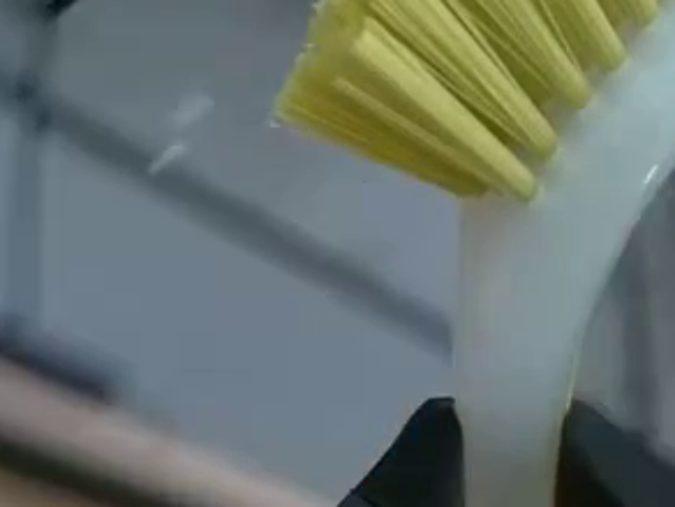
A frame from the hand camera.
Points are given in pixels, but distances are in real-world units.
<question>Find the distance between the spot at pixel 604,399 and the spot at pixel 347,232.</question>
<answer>The distance is about 2.9 ft.</answer>
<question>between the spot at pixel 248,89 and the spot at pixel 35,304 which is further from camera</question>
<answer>The spot at pixel 248,89 is further away.</answer>
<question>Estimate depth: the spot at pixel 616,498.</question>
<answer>0.2 ft from the camera.</answer>
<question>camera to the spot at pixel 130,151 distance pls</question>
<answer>It's roughly 5.4 ft from the lens.</answer>
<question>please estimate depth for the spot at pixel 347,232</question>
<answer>Close to 6.0 ft.</answer>
